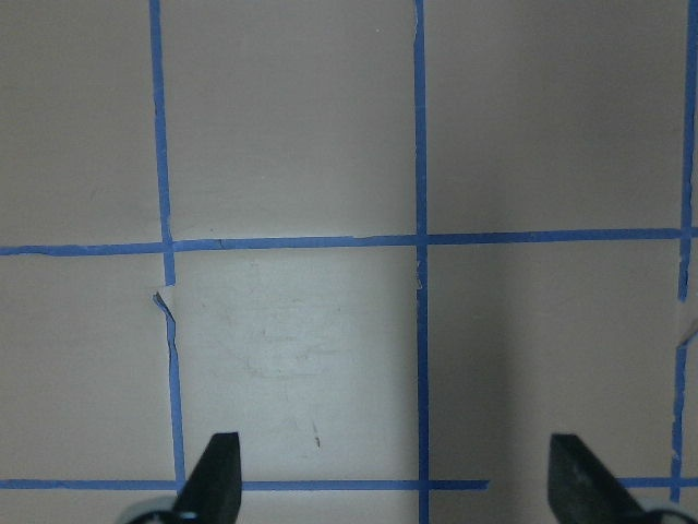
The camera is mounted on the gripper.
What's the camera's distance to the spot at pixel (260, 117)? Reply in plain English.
Roughly 46.7 cm from the viewpoint.
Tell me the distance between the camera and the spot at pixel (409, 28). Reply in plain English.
I'd say 45.5 cm.
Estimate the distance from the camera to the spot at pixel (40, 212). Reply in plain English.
Somewhere near 48.4 cm.
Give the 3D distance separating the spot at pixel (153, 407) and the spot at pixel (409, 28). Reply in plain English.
About 43.5 cm apart.
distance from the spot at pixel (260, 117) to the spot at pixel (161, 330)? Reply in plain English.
About 22.5 cm.
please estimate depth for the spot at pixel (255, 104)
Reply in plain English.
I'd say 46.6 cm.
